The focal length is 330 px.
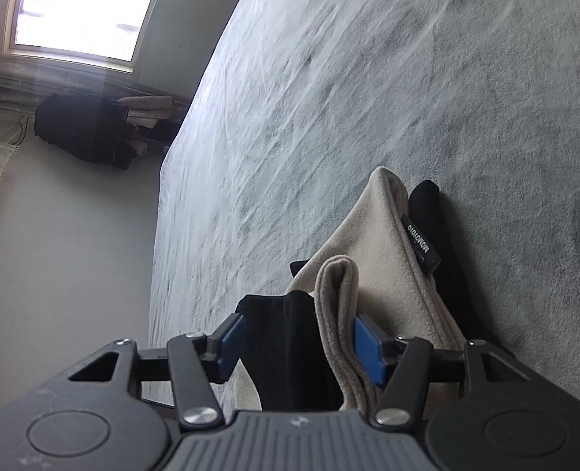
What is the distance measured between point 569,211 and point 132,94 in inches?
116.10

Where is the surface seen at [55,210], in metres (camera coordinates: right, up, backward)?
(-1.747, 0.192, -1.982)

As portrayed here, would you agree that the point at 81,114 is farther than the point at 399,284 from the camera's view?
Yes

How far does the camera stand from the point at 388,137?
23.9cm

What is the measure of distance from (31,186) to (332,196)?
2657 millimetres

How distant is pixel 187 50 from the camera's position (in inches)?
87.93

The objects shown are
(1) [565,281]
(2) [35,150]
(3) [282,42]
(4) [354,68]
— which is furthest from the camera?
(2) [35,150]

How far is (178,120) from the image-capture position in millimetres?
2593

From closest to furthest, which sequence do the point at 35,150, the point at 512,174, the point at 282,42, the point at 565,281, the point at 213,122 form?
the point at 565,281
the point at 512,174
the point at 282,42
the point at 213,122
the point at 35,150

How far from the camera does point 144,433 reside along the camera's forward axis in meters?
0.05

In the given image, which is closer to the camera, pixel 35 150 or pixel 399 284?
pixel 399 284

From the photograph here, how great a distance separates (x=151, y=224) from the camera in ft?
7.85

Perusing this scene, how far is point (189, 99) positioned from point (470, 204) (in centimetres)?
283.5

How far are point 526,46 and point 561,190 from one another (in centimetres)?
9.3

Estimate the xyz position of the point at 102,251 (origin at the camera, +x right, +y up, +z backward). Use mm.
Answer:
(-1325, -109, -2036)

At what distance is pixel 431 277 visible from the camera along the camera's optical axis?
0.14 metres

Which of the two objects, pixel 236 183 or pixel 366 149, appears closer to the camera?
pixel 366 149

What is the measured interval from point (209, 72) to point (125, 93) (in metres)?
1.57

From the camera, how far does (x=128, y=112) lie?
7.504ft

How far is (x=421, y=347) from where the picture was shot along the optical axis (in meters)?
0.08

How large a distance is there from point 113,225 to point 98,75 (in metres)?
1.30

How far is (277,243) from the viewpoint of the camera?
0.38m

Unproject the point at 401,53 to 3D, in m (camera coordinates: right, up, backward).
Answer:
(0.093, 0.155, -0.235)
